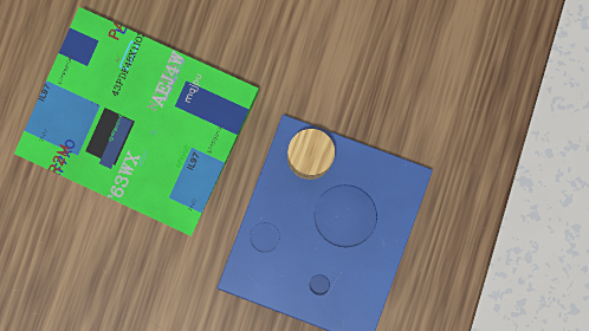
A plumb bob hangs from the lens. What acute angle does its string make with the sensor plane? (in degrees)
about 82 deg
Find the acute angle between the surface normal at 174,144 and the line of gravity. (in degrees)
about 12 deg
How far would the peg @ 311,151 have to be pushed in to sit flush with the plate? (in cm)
about 2 cm
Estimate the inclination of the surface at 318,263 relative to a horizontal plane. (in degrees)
about 0 deg
